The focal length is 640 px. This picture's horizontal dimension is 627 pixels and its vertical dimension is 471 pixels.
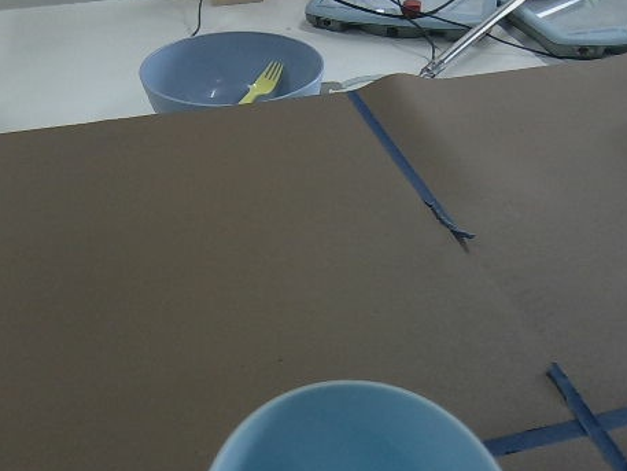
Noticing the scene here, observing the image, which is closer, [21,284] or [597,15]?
[21,284]

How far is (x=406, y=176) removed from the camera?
50.2cm

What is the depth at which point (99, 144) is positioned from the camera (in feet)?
1.77

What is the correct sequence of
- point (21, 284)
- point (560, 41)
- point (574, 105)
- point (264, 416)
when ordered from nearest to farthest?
1. point (264, 416)
2. point (21, 284)
3. point (574, 105)
4. point (560, 41)

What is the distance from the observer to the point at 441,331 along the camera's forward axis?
0.37 metres

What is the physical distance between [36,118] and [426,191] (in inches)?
21.33

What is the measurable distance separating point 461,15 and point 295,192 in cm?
62.8

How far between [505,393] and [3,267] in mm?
321

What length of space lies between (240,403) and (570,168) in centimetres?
33.4

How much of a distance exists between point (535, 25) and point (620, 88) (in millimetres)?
388

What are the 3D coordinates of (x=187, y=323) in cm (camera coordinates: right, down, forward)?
(-7.5, 5.2, 37.6)

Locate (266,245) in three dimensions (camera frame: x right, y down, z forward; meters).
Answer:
(-0.032, 0.007, 0.434)

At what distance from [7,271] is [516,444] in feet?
1.07

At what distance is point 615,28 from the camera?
3.153 feet

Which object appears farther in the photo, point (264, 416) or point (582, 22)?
point (582, 22)

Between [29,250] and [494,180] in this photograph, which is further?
[494,180]

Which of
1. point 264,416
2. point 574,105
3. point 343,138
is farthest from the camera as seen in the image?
point 574,105

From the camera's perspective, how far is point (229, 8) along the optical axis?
110.0 centimetres

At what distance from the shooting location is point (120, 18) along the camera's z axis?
1.07 metres

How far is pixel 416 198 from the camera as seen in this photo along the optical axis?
0.48 m

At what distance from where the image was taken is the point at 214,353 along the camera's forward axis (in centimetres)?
35.7

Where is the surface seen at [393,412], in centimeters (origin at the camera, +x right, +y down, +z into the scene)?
(2.4, 5.4, 19.1)

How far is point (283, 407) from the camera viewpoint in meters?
0.19
